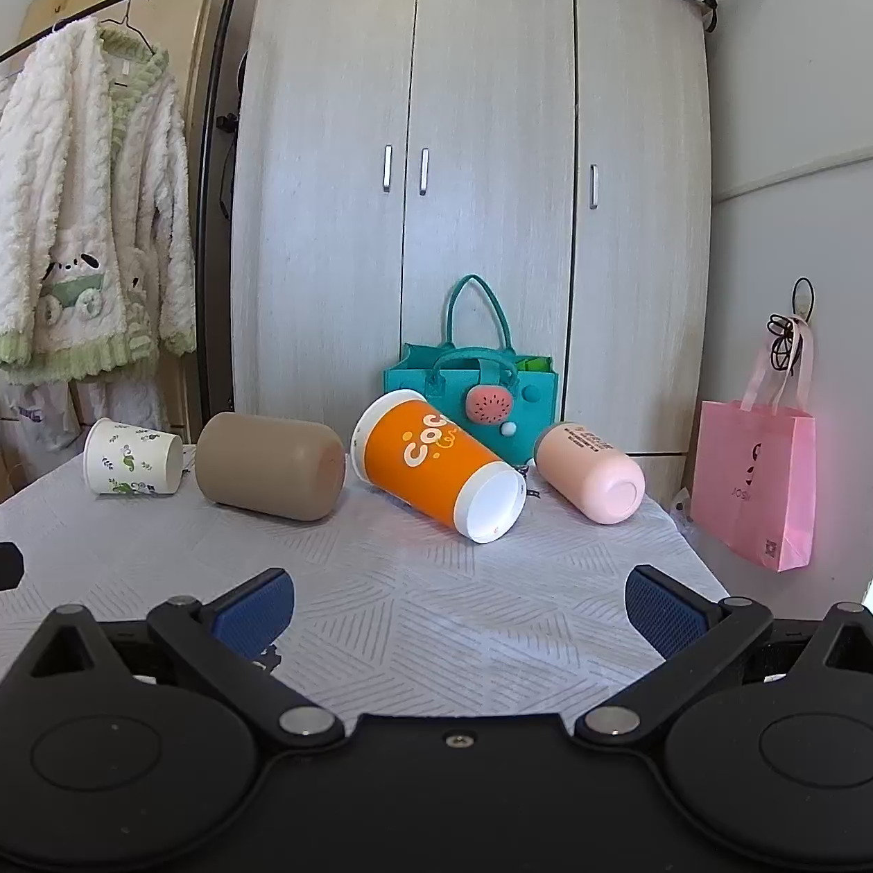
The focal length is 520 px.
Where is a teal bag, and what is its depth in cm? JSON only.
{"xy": [476, 387], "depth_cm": 84.9}
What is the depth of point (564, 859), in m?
0.04
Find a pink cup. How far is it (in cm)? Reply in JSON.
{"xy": [590, 471], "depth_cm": 40.1}
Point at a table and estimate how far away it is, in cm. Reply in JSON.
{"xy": [381, 624], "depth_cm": 27.4}
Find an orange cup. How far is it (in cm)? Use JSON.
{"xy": [442, 468], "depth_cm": 37.1}
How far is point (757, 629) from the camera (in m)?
0.07
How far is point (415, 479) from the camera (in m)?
0.38
